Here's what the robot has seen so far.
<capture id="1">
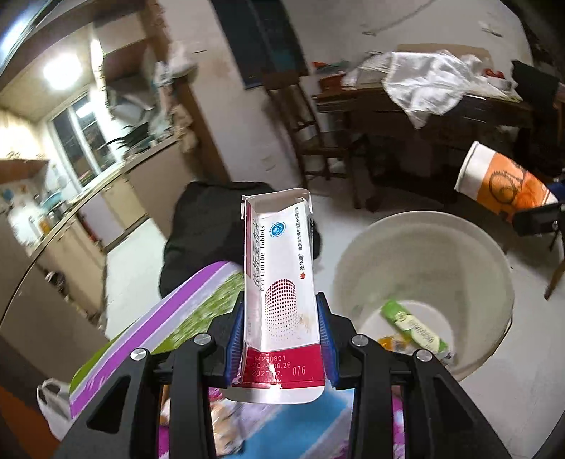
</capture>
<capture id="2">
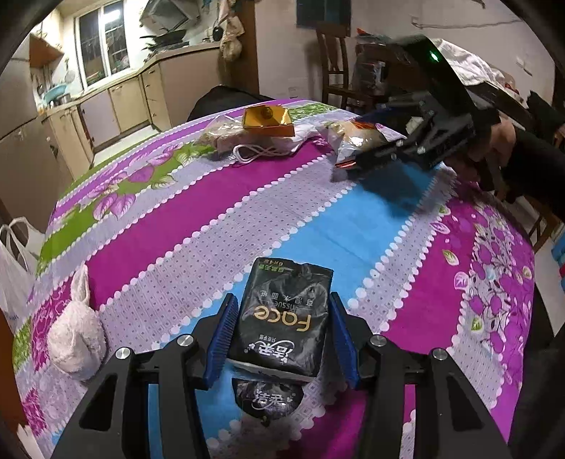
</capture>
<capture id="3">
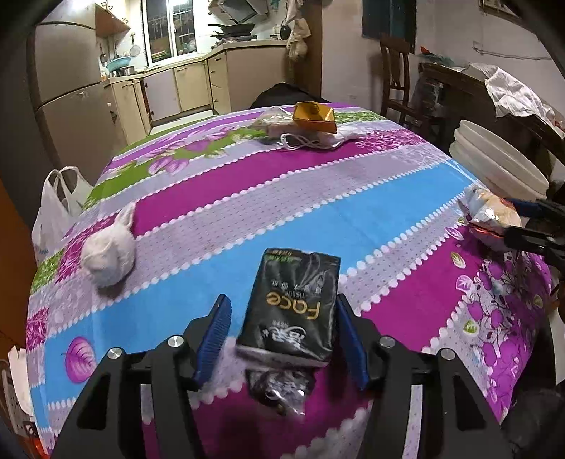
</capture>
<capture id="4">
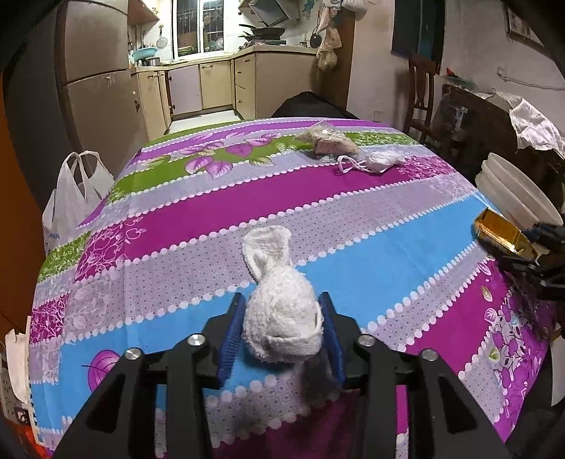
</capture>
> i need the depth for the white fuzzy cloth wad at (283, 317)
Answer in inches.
3 inches.
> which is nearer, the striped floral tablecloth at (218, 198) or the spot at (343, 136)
The striped floral tablecloth at (218, 198).
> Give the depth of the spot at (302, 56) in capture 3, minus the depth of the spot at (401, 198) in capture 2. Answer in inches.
37 inches.
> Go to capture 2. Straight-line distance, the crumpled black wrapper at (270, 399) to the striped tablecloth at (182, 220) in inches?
6 inches.
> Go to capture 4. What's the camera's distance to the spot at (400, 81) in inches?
49 inches.
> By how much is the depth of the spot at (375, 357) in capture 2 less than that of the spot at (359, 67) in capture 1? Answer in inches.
21 inches.
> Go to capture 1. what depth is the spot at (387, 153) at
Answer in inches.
46 inches.
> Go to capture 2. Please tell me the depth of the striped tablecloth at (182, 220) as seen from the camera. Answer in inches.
7 inches.
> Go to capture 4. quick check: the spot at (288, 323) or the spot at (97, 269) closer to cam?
The spot at (288, 323).
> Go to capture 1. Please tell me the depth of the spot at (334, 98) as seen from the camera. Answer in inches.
26 inches.
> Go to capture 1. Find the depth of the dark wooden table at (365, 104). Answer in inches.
23 inches.
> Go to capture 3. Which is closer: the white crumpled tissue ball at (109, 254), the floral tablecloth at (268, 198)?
The white crumpled tissue ball.
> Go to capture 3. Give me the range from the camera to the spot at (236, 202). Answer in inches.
8 inches.
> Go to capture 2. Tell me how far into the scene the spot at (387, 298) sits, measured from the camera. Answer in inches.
5 inches.
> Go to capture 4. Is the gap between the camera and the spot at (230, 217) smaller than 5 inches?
No.
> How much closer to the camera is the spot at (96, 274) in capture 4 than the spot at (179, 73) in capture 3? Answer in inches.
77 inches.
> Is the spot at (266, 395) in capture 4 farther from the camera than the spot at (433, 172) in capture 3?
No.
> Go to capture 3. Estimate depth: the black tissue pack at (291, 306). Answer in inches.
4 inches.
